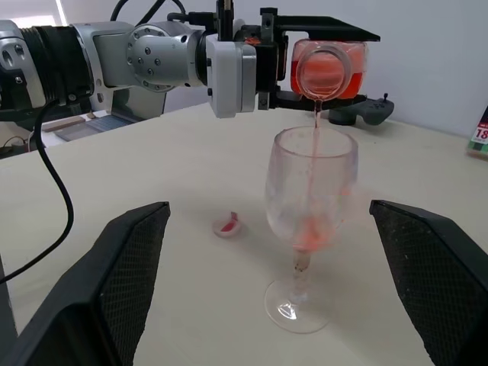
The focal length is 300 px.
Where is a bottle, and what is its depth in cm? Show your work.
Pixel: (328, 68)
Endpoints: (291, 68), (364, 72)
Size in the image = sqrt((364 - 291)**2 + (72 - 68)**2) = 73 px
True size ~ 5.6 cm
Distance = focal length * true size / size in the image = 300 * 5.6 / 73 = 23.0 cm
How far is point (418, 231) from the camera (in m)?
0.08
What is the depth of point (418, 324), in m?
0.08
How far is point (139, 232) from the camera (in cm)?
7.6
